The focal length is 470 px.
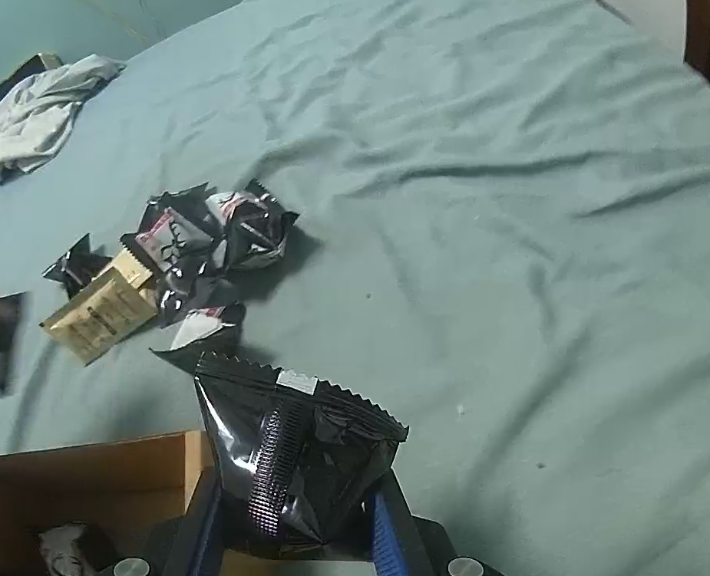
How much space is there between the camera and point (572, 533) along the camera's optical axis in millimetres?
177

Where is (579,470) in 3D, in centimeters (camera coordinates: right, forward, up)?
(10.9, 19.3, -8.0)

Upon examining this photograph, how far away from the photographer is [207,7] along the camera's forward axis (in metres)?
1.425

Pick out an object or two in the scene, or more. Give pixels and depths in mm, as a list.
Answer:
- black snack packet (296, 445): 101 mm

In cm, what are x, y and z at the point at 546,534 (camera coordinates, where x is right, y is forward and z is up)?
(9.0, 18.0, -10.6)

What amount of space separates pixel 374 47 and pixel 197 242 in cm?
31.7

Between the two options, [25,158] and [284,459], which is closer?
[284,459]

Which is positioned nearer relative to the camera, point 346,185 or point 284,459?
point 284,459

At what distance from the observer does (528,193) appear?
11.67 inches

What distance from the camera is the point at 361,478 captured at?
0.101 m

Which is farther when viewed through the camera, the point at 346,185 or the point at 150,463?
the point at 346,185

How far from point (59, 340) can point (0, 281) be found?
8.71 inches

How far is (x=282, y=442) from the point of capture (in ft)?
0.329

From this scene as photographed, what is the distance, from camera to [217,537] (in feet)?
0.275

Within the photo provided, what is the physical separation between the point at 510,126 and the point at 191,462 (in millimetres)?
322

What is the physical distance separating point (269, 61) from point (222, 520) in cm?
55.8

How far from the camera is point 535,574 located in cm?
17.1

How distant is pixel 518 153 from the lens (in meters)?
0.321
